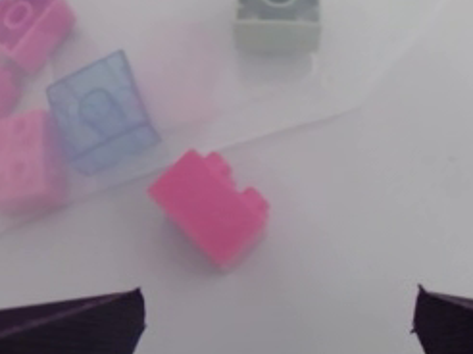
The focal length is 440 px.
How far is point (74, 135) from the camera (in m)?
0.138
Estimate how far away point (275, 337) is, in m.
0.144
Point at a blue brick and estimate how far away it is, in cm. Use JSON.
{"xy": [97, 108], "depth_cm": 13.7}
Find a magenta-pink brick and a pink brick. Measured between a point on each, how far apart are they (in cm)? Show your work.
Magenta-pink brick: pixel (20, 166), depth ≈ 13.1 cm
Pink brick: pixel (216, 212), depth ≈ 12.2 cm
Difference in the image plane ≈ 7.3 cm
Depth difference = 13.1 − 12.2 = 0.9 cm
Straight-line distance = √(difference in the image plane² + depth difference²) = √(7.3² + 0.9²) = 7.4 cm
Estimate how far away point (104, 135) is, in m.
0.139
